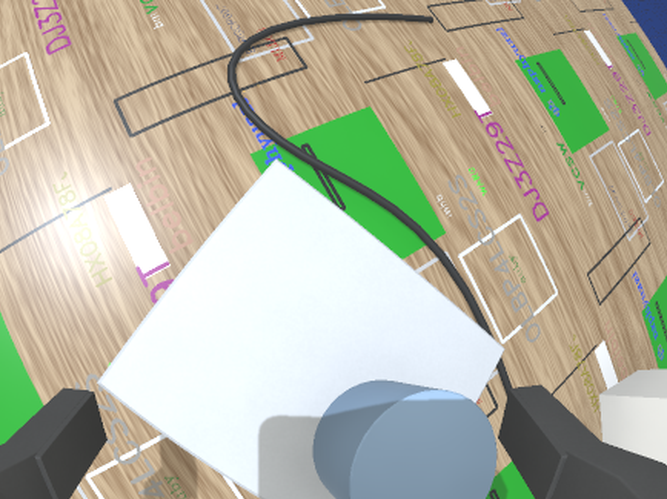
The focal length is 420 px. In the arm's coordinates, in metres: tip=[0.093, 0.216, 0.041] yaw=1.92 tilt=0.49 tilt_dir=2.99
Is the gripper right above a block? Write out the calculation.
Block: pixel (660, 413)
Spot straight below the gripper: (261, 392)
Gap right in the image ~ 0.215 m
Gap up in the image ~ -0.032 m
Image right, in the arm's axes = (cos(yaw), sin(yaw)) = (cos(1.92), sin(1.92)) = (-0.342, 0.940)
Image up, in the arm's axes = (-sin(yaw), cos(yaw)) = (-0.940, -0.342)
Move = gap right * image right + gap up * image up = 0.215 * (-0.342, 0.940) + (-0.032) * (-0.940, -0.342) = (-0.043, 0.213) m
Target = tip + move = (0.093, 0.216) + (-0.043, 0.213) = (0.050, 0.429) m
Length of the move = sqrt((-0.043)**2 + 0.213**2) = 0.217 m
Lined up (within 0.02 m)? 0.217 >= 0.02, so no
